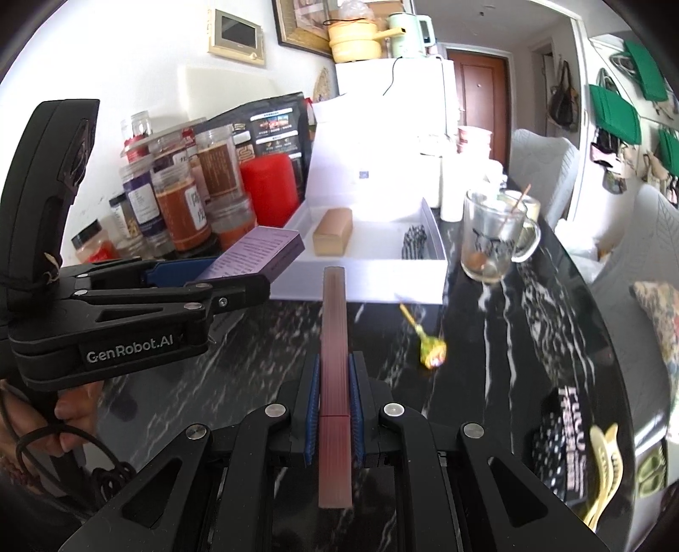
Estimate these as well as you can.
estimated depth of the spot at pixel (167,117) - 14.4 inches
dist the spot at pixel (402,351) to the spot at pixel (345,426) - 6.7 inches
measured depth of the spot at pixel (402,351) - 10.0 inches
the spot at pixel (345,426) range from camera - 3.8 inches
depth at the spot at pixel (178,115) - 15.2 inches
the spot at pixel (283,353) depth (from camera) - 10.6 inches
Distance (the spot at pixel (326,499), the spot at pixel (167,117)) - 24.3 inches
